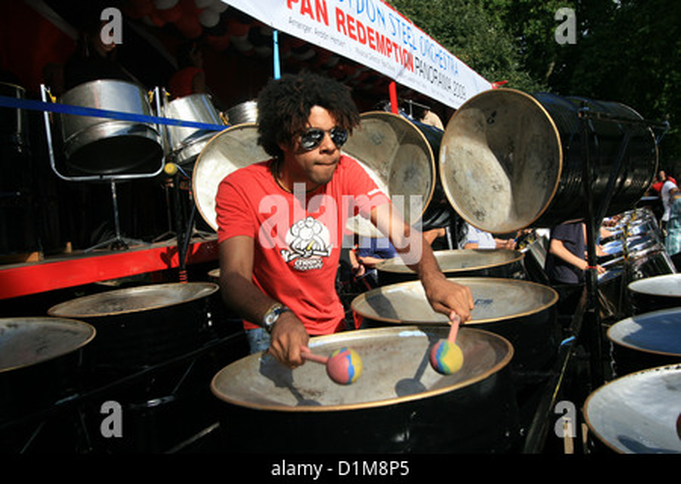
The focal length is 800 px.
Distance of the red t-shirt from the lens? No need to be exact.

2.3 m

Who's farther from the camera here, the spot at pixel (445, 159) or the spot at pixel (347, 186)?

the spot at pixel (445, 159)

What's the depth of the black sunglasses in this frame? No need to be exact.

2.2 m

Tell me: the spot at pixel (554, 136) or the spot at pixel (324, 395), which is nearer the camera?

the spot at pixel (324, 395)

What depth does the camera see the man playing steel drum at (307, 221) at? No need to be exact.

2.3 m

